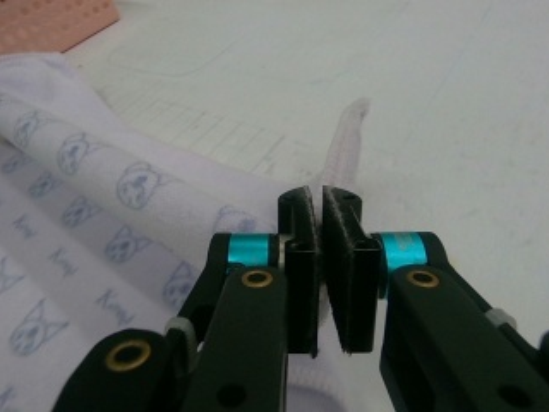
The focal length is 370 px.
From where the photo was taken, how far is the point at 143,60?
1.268 ft

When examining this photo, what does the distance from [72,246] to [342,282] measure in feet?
0.653

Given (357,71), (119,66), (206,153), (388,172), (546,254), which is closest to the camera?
(546,254)

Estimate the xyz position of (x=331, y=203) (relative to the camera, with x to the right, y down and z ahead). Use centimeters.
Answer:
(1.6, -0.1, 10.3)

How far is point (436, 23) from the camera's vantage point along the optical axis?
0.312 metres

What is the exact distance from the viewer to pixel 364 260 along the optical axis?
78mm

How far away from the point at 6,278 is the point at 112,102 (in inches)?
7.18

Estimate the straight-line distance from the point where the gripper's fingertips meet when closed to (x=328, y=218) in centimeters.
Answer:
1.4

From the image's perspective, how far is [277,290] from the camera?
0.067 m

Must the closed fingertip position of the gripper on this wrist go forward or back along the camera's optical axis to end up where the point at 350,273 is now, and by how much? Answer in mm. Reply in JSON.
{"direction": "back", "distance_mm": 33}

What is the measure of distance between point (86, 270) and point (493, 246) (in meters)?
0.213

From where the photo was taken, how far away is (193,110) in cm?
30.0

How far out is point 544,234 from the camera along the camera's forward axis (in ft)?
0.552

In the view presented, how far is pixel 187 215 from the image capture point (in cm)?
17.8

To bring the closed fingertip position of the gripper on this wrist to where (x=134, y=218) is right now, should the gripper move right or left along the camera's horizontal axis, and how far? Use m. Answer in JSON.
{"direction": "left", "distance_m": 0.082}

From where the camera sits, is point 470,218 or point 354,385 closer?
point 354,385

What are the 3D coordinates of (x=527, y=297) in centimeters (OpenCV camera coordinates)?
(10.4, 3.8, 15.2)

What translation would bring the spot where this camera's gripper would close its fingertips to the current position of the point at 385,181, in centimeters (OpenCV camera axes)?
(5.2, -2.0, 9.7)

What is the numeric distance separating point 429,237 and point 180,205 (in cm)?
12.6

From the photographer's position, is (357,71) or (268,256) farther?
(357,71)

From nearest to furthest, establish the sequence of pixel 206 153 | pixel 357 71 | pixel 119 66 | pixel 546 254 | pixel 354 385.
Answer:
pixel 354 385
pixel 546 254
pixel 206 153
pixel 357 71
pixel 119 66

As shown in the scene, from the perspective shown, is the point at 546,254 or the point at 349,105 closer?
the point at 546,254

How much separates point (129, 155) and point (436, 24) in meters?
0.270

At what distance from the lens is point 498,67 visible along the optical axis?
25.6cm

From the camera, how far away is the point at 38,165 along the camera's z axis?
295 mm

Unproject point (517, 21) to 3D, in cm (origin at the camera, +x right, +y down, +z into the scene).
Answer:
(19.1, -14.5, 28.9)

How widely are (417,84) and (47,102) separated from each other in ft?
0.920
